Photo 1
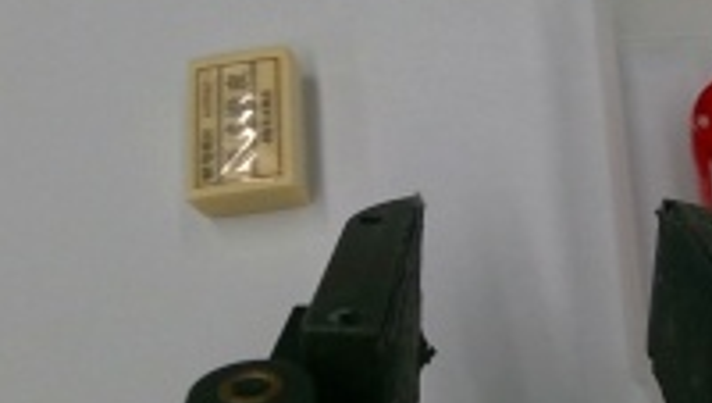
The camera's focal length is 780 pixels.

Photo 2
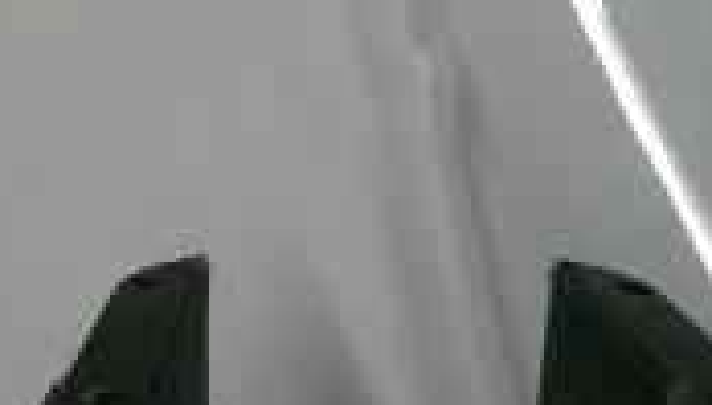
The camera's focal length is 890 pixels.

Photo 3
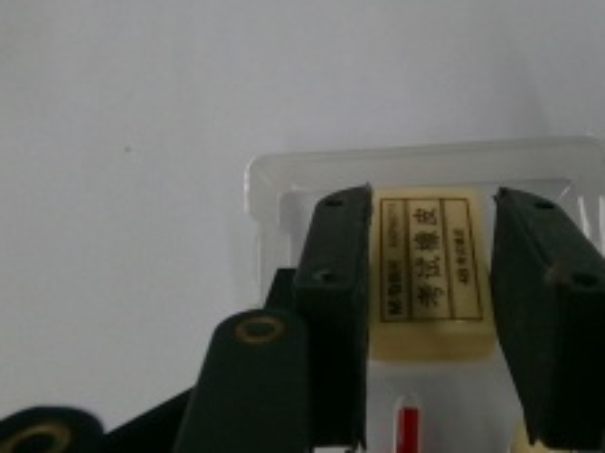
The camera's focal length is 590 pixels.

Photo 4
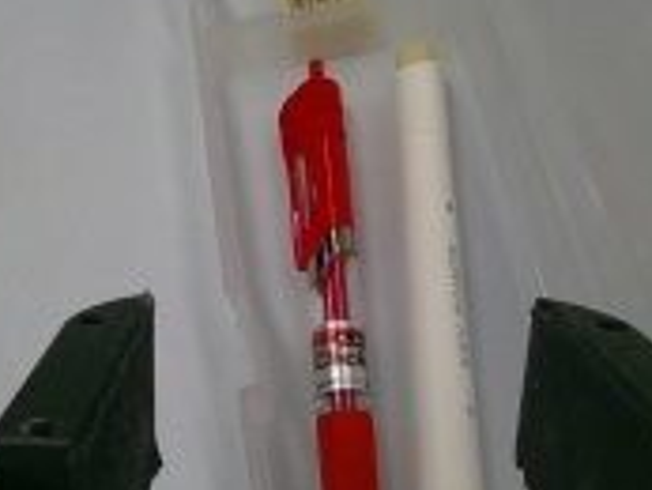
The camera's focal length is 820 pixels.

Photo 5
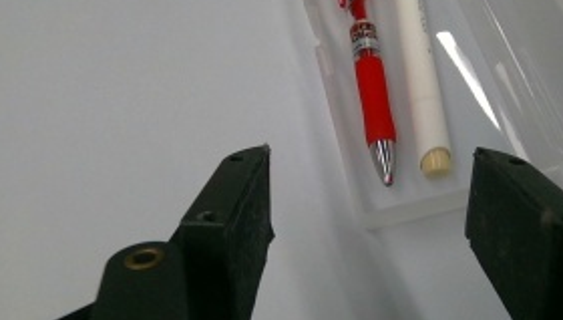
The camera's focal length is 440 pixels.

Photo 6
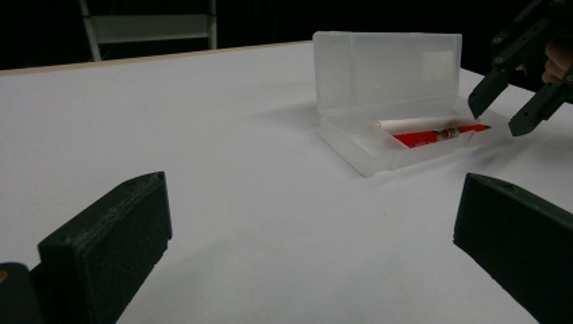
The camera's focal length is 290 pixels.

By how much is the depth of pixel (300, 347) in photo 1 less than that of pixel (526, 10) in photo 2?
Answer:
10 centimeters.
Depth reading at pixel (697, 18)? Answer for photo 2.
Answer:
17 centimeters.
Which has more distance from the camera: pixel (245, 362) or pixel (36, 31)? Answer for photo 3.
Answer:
Pixel (36, 31).
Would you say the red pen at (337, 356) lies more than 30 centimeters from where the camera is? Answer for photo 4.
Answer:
No.
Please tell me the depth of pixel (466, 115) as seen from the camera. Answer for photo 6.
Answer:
36 centimeters.
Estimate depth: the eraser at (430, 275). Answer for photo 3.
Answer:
9 centimeters.
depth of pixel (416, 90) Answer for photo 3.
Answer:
14 centimeters.
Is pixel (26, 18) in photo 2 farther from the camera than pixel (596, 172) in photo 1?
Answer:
Yes.
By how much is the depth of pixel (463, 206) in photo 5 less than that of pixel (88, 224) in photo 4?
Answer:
5 centimeters.
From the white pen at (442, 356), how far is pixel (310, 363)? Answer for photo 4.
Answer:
3 centimeters.
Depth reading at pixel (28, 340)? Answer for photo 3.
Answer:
14 centimeters.
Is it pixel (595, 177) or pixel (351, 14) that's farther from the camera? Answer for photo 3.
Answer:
Pixel (351, 14).
